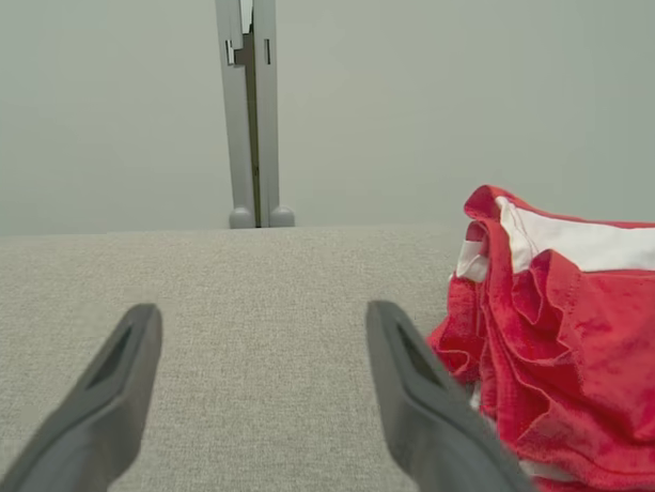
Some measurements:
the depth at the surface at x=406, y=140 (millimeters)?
approximately 859 millimeters
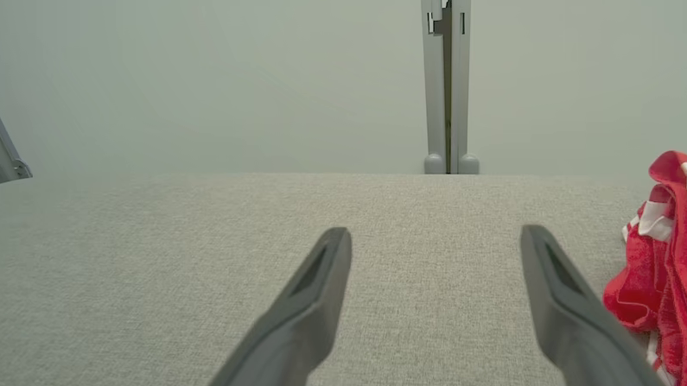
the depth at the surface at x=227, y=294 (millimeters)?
approximately 324 millimeters
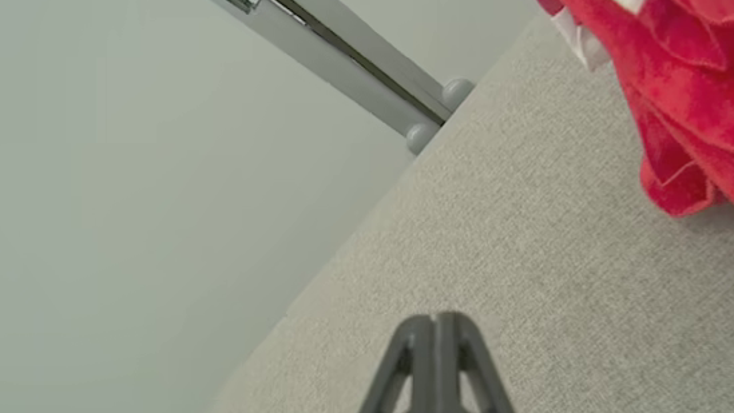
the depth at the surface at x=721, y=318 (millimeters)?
approximately 195 millimeters
